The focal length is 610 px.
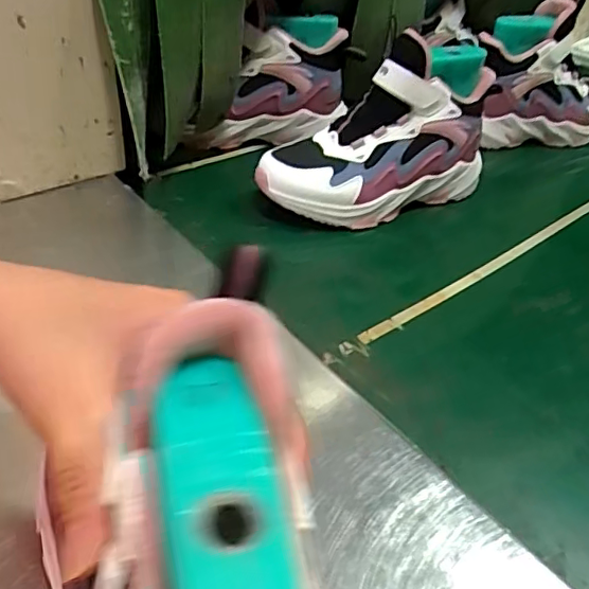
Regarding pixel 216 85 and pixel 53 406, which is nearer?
pixel 53 406

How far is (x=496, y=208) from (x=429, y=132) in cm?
25.5

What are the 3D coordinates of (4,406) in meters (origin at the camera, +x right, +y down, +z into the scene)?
(-0.167, 0.064, 0.353)

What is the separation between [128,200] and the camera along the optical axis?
568mm

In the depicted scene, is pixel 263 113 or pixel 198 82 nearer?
pixel 198 82

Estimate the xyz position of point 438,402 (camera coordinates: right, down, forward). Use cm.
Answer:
(10.2, 7.6, 43.6)

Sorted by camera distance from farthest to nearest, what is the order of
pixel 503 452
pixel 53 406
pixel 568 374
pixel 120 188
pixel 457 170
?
pixel 457 170, pixel 120 188, pixel 568 374, pixel 503 452, pixel 53 406

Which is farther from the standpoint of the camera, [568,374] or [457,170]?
[457,170]

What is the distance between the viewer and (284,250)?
594 mm

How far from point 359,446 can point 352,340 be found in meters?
0.135

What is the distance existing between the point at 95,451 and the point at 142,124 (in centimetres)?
42.8

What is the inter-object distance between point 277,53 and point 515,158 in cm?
33.9

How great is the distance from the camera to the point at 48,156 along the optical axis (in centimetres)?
53.7

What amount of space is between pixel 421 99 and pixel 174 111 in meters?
0.238

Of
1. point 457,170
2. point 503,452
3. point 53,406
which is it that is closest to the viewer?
point 53,406

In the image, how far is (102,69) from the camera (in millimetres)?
523

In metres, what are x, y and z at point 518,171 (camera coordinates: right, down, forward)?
(0.293, -0.161, 0.803)

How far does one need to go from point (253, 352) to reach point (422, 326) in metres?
0.337

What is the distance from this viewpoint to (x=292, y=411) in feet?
0.605

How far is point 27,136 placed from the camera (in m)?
0.517

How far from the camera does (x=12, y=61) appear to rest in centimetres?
47.9

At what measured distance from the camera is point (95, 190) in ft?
1.865

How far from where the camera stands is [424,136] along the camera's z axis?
59.8 centimetres
